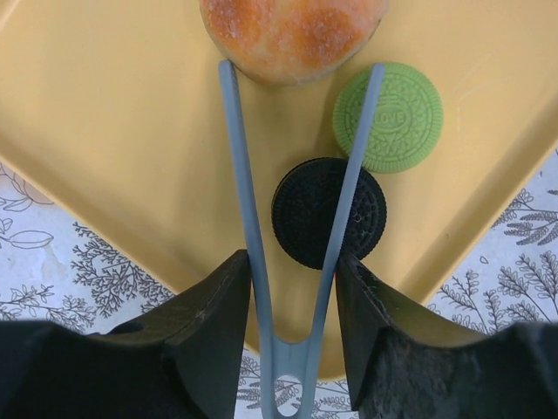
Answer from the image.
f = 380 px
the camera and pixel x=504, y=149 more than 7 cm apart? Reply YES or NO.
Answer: YES
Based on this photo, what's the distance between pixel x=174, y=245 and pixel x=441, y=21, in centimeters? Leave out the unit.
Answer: 15
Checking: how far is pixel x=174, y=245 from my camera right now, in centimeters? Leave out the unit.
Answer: 17
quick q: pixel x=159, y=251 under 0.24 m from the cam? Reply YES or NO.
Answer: YES
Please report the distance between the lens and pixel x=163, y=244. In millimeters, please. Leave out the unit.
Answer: 168
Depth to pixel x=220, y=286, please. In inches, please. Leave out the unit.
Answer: 4
